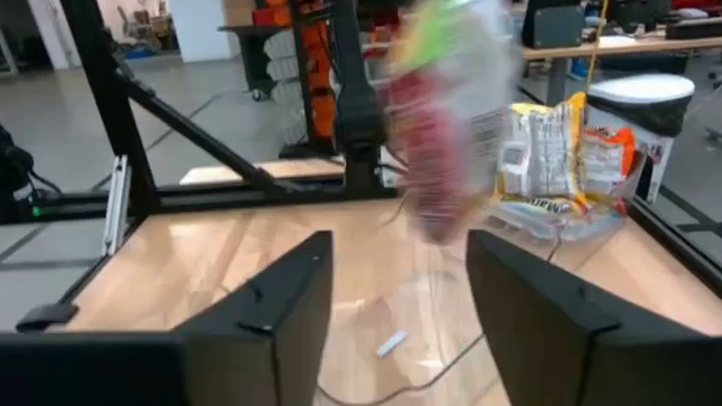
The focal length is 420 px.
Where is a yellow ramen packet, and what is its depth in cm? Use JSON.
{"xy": [540, 171], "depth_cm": 53.9}
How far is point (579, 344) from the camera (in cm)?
6.1
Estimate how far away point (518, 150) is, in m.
0.55
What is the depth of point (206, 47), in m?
5.29
